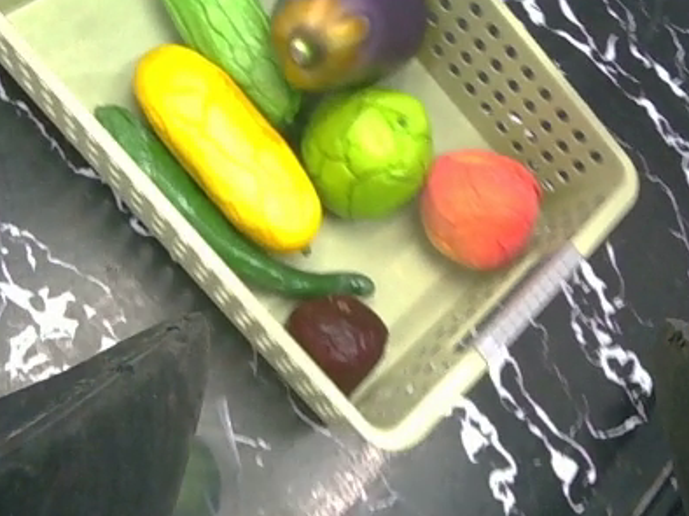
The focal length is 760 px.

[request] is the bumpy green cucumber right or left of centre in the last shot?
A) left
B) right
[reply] A
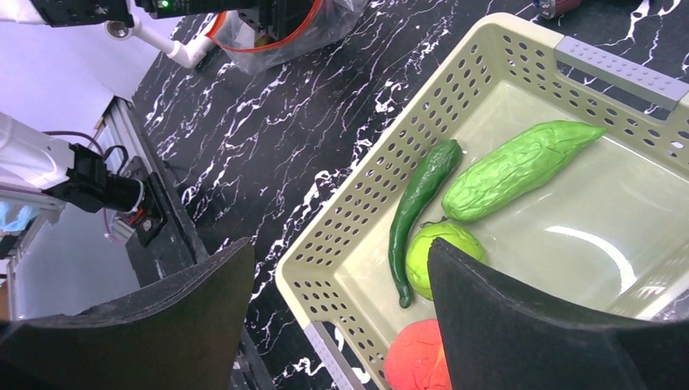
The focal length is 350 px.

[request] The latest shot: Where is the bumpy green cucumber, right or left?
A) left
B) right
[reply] B
